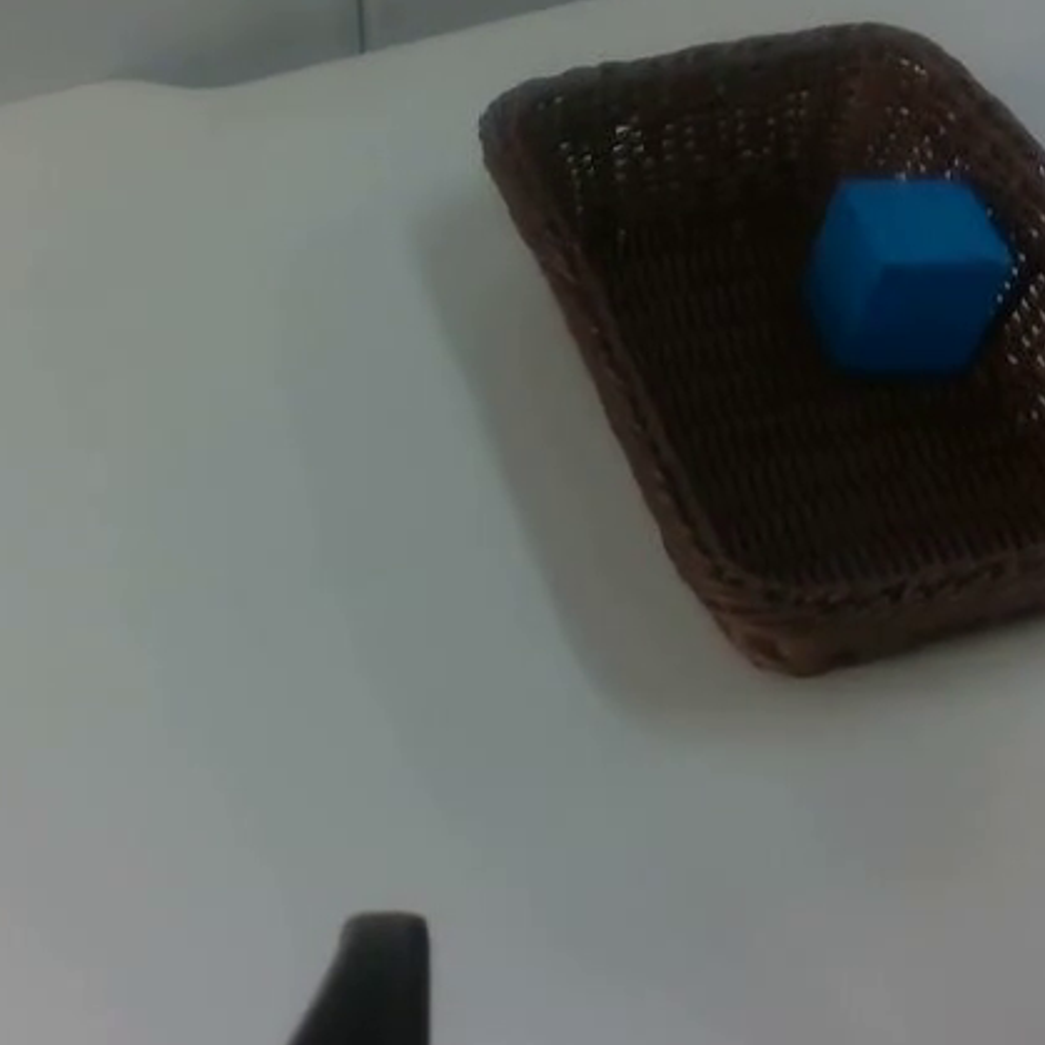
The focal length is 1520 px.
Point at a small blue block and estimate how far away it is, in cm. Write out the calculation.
Location: (911, 268)
Opposite edges: (809, 276), (1008, 276)
Size in the image = 1008 − 809 = 199 px
Physical size ≈ 7.1 cm
Distance from the camera = focal length × physical size ÷ size in the image = 1520 × 7.1 ÷ 199 = 54.2 cm
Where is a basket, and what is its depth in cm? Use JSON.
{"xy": [849, 520], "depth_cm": 52.6}
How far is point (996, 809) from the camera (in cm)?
46.4
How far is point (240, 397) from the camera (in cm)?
59.1
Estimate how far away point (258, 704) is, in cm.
49.3
